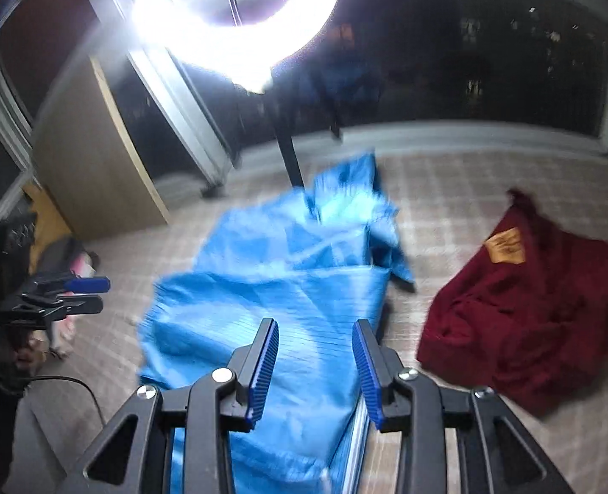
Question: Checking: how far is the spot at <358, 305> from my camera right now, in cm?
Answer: 21.6 centimetres

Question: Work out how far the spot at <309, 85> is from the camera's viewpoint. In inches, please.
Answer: 15.4 inches

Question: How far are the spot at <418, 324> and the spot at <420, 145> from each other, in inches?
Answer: 11.7 inches

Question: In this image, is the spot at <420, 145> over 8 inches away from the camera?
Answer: yes

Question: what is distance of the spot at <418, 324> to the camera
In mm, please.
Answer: 225 millimetres

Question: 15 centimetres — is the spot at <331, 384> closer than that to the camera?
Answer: no

